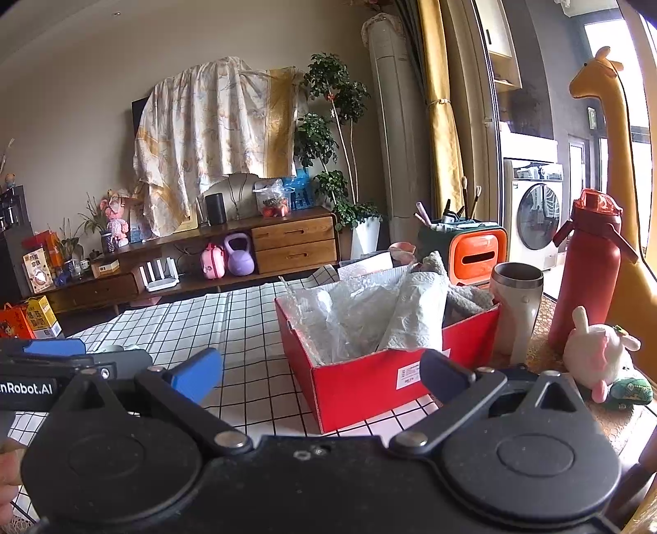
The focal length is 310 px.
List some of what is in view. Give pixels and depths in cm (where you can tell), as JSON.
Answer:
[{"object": "orange organiser", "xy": [478, 255], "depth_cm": 61.2}, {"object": "red cardboard box", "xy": [361, 382], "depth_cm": 31.8}, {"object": "white paper towel", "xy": [419, 312], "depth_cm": 32.8}, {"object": "red bottle", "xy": [587, 271]}, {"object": "tall orange giraffe toy", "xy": [624, 185]}, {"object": "steel tumbler", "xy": [518, 308], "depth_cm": 35.4}]

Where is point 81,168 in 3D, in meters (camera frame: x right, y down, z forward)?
(-1.817, -0.838, 1.644)

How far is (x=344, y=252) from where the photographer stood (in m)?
1.94

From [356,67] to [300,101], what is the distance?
48.8cm

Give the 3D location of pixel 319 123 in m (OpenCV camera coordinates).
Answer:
(-0.026, -0.954, 1.699)

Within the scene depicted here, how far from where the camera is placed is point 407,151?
1.68 meters

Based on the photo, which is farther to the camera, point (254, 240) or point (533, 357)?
point (254, 240)

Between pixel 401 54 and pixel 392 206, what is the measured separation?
1.00 metres

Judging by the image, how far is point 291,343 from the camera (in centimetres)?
41.8

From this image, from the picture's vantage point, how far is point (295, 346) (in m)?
0.38

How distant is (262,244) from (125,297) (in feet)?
3.35

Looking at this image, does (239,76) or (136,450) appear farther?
(239,76)

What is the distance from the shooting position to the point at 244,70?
162.9 centimetres

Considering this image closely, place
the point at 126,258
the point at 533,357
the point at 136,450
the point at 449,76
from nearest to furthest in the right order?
the point at 136,450 < the point at 533,357 < the point at 449,76 < the point at 126,258

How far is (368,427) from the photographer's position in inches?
13.29

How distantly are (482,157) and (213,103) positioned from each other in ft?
5.52

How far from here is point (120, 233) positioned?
5.945ft

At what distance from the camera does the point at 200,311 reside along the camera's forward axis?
27.76 inches
